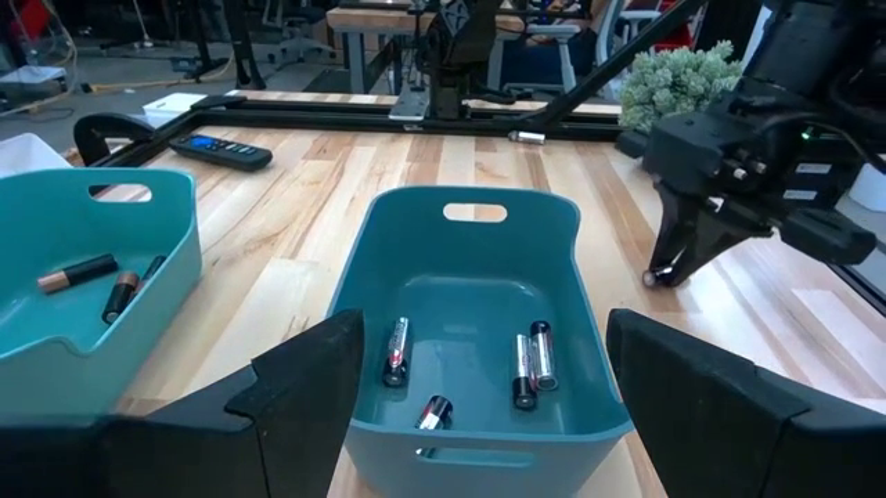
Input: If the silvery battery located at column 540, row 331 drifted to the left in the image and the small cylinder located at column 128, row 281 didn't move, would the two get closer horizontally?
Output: yes
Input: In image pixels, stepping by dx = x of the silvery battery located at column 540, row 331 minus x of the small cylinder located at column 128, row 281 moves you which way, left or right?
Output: right
